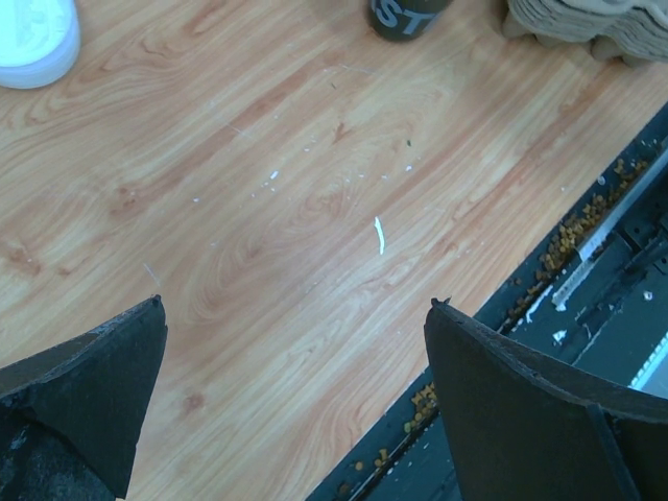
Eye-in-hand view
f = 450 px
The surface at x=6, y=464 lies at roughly 6.2 cm from the camera.
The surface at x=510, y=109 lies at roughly 46.9 cm from the camera.
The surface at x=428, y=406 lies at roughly 40.3 cm from the camera.
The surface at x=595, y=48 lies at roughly 50.0 cm from the camera.
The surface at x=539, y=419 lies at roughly 8.3 cm from the camera.
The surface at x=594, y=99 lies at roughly 50.0 cm from the camera.
